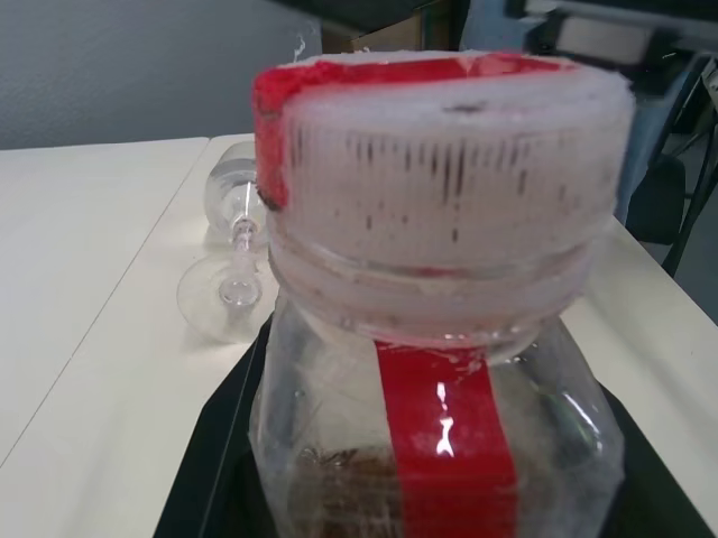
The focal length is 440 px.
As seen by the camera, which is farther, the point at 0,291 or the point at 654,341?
the point at 0,291

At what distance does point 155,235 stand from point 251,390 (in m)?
0.35

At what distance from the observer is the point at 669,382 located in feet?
0.78

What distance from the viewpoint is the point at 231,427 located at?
0.209ft

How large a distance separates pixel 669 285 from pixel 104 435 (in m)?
0.36

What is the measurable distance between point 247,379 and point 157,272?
11.72 inches

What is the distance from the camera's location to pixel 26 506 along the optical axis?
203 millimetres

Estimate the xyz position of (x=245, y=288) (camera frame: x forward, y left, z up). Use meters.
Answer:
(0.302, 0.078, -0.011)

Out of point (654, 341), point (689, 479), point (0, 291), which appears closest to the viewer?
point (689, 479)

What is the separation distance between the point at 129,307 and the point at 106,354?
0.138 ft

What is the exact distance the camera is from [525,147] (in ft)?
0.24

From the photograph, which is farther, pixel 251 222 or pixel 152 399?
pixel 251 222

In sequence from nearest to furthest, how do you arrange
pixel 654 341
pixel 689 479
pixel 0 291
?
pixel 689 479 → pixel 654 341 → pixel 0 291

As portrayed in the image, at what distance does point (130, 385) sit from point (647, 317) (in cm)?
31.6

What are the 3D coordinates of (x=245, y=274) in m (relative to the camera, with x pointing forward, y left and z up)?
(0.306, 0.079, -0.002)

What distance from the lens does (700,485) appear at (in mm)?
199

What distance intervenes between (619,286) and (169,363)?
0.969 ft

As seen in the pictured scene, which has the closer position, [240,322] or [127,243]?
[240,322]

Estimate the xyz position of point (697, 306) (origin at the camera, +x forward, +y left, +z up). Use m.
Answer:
(0.283, -0.218, -0.022)

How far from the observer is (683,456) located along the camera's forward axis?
0.21 meters

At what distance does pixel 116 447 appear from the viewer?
8.79 inches

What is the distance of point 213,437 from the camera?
62 mm

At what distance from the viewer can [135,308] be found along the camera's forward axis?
0.998ft
